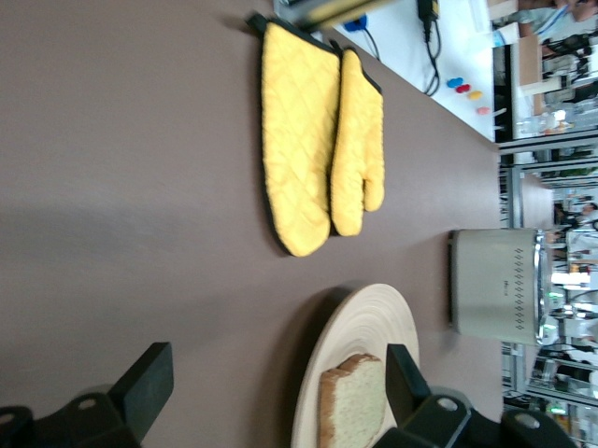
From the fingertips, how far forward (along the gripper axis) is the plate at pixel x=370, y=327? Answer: Approximately 12.1 inches.
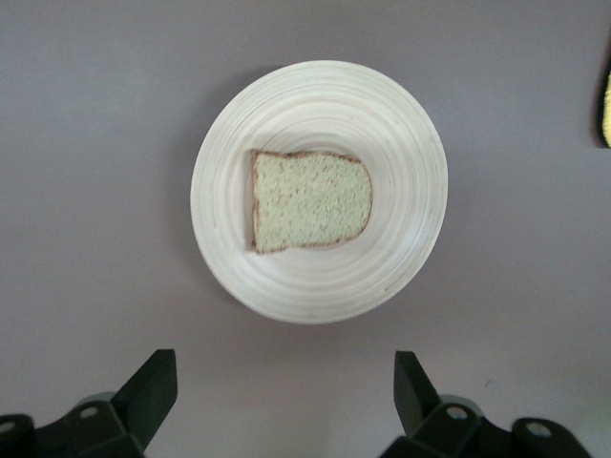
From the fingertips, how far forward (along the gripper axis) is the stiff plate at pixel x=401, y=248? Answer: Approximately 12.3 inches.
